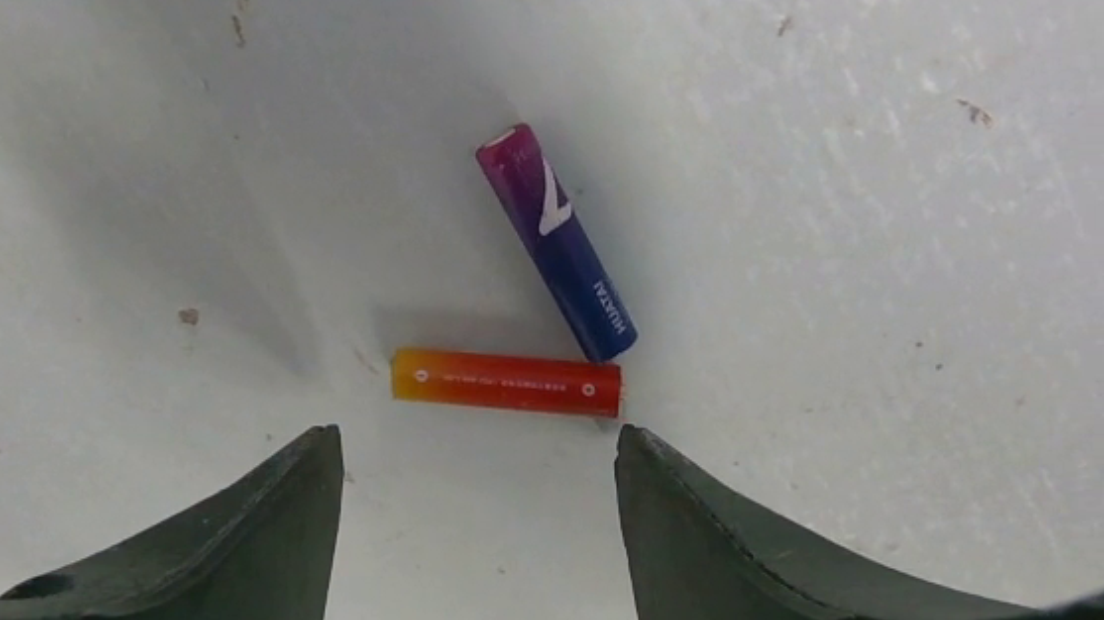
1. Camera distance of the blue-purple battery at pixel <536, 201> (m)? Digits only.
0.13
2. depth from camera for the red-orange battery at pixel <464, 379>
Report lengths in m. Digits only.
0.15
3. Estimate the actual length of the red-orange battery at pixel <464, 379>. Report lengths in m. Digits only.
0.04
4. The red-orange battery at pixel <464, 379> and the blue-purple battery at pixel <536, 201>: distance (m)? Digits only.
0.04
